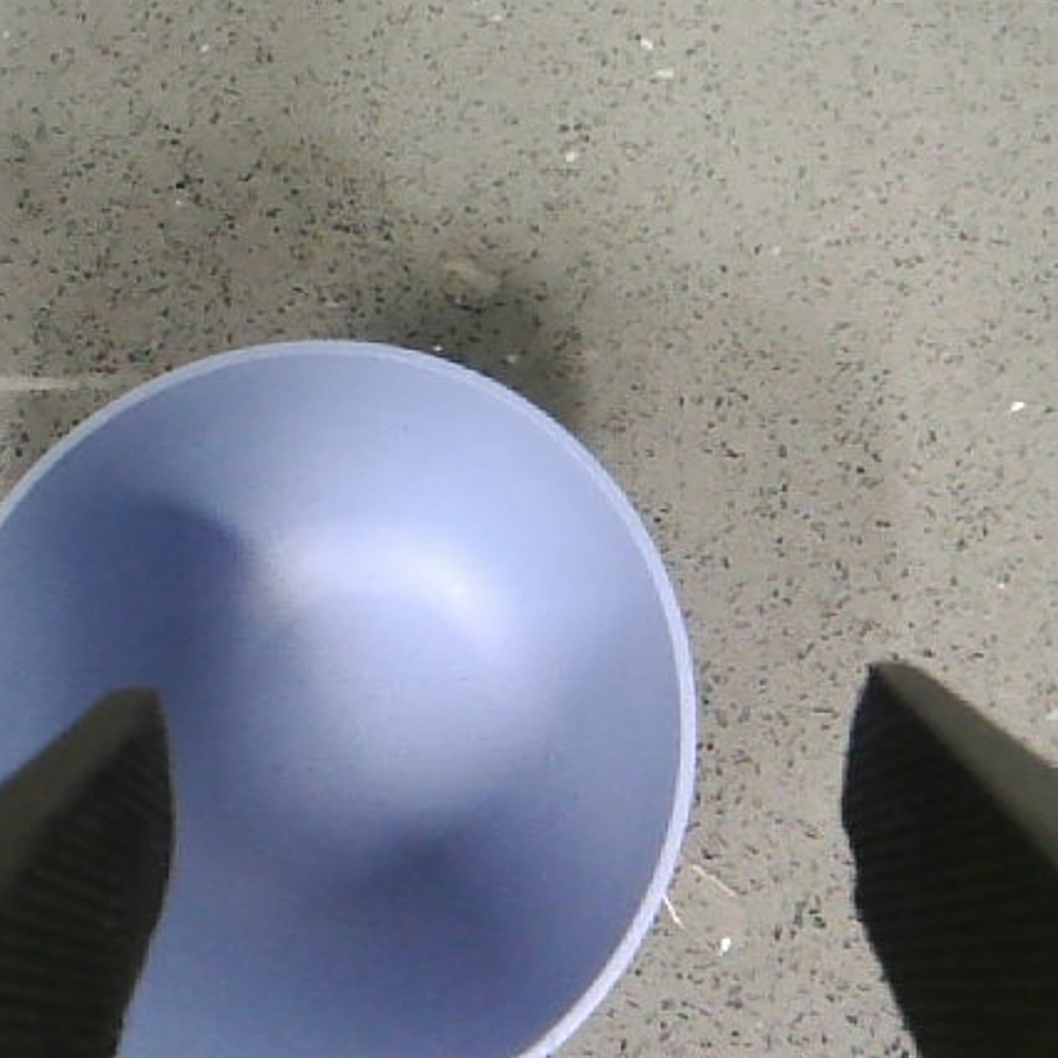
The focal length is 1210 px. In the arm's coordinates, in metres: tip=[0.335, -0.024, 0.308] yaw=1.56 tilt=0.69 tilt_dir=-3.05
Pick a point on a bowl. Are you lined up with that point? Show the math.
Bowl: at (393, 604)
Going straight down, the gripper lands at: (579, 807)
Offset right in the image ≈ -0.045 m
Offset up in the image ≈ 0.050 m
Image right, in the arm's axes = (cos(yaw), sin(yaw)) = (cos(1.56), sin(1.56)) = (0.011, 1.000)
Image up, in the arm's axes = (-sin(yaw), cos(yaw)) = (-1.000, 0.011)
Move = offset right × image right + offset up × image up = -0.045 × (0.011, 1.000) + 0.050 × (-1.000, 0.011) = (-0.050, -0.044) m
New position = tip + move = (0.335, -0.024) + (-0.050, -0.044) = (0.285, -0.068) m
Length of the move = √((-0.050)² + (-0.044)²) = 0.067 m
Lined up (within 0.02 m)? 0.067 ≥ 0.02, so no
